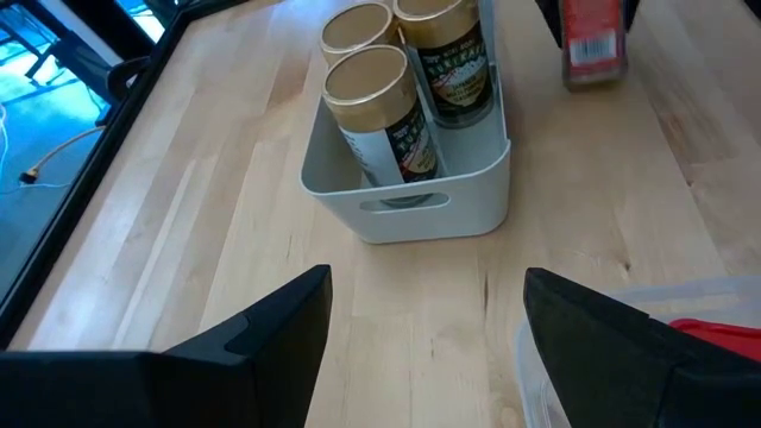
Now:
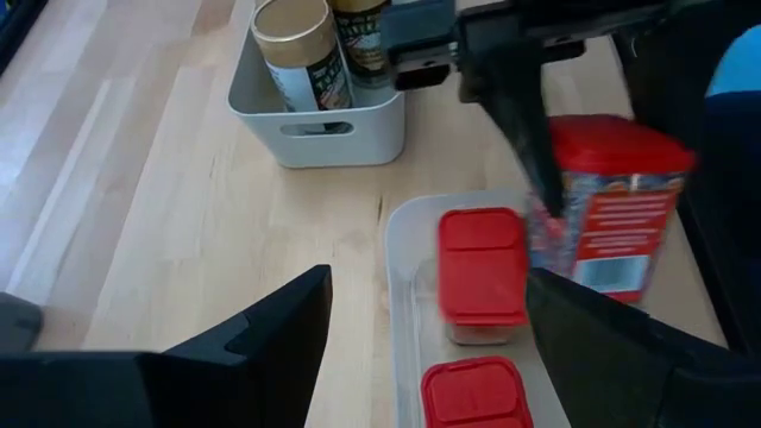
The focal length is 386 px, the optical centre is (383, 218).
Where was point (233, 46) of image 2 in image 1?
[307, 114]
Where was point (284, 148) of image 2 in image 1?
[366, 224]
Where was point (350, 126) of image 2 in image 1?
[443, 196]
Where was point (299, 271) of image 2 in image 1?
[390, 377]
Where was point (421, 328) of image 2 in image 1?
out of view
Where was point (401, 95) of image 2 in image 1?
[505, 157]
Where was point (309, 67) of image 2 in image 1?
[389, 128]
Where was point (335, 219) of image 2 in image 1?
[431, 307]
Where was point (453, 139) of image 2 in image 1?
[573, 195]
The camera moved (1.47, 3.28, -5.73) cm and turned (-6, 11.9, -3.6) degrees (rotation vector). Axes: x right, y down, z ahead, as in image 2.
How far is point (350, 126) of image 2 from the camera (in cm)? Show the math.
Match in image 1: (443, 196)
Lens distortion: small
Corrected for the turn = (443, 196) rotated by (6, -11.9, 3.6) degrees = (365, 157)
Disparity in y = 157 - 126 = 31 px
Pixels from centre = 157 - 218 = -61 px
Depth = (focal length × move down - pixels from centre × move ahead) / disparity = (386 × 3.28 - (-61) × (-5.73)) / 31 = (1266.08 - 349.53) / 31 = 916.55 / 31 = 29.6 cm
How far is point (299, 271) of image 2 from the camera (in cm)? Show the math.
Match in image 1: (390, 377)
Lens distortion: small
Corrected for the turn = (390, 377) rotated by (6, -11.9, 3.6) degrees = (301, 332)
Disparity in y = 332 - 271 = 61 px
Pixels from centre = 332 - 218 = 114 px
Depth = (focal length × move down - pixels from centre × move ahead) / disparity = (386 × 3.28 - 114 × (-5.73)) / 61 = (1266.08 - (-653.22)) / 61 = 1919.3 / 61 = 31.5 cm
